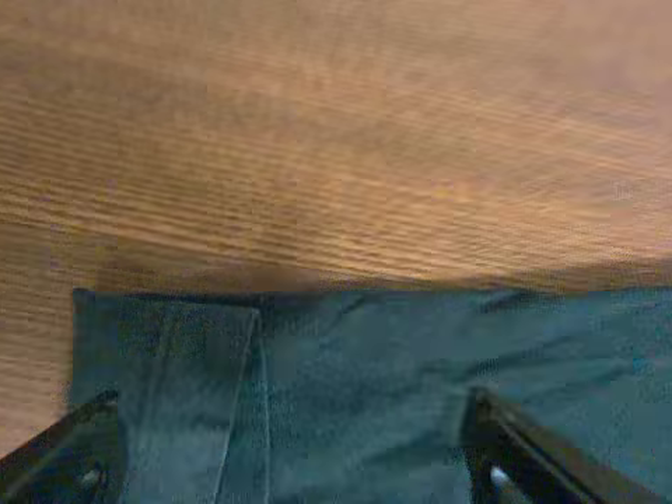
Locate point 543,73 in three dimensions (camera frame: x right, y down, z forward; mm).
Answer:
(72, -62, 164)

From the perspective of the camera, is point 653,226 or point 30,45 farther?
point 653,226

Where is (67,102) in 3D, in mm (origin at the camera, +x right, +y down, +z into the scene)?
(-84, -47, 135)

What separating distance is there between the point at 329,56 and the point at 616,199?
108mm

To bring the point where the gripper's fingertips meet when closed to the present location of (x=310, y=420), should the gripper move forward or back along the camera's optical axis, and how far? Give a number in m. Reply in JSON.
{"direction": "forward", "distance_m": 0.038}

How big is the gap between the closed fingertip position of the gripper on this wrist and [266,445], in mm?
43

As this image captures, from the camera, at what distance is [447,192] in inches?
5.95

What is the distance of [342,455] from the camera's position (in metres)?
0.133

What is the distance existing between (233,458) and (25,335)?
7.0 centimetres

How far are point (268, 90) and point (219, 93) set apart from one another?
0.62 inches

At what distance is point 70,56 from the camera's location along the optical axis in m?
0.138

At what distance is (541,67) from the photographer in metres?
0.164

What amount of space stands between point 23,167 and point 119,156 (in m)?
0.029

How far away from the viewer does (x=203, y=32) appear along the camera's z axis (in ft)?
0.479

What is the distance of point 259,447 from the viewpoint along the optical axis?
129 millimetres

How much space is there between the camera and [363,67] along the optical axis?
153 millimetres

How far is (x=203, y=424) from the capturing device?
0.414ft

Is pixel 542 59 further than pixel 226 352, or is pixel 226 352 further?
pixel 542 59

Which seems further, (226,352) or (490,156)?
(490,156)

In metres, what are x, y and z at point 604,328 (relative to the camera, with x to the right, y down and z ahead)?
(0.086, 0.025, 0.152)

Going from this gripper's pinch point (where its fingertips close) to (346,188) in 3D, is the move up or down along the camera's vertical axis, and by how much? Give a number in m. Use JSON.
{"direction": "up", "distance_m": 0.054}

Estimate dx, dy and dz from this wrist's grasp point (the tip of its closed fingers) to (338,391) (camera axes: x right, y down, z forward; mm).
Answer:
(9, 8, 41)

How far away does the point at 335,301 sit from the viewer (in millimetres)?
140
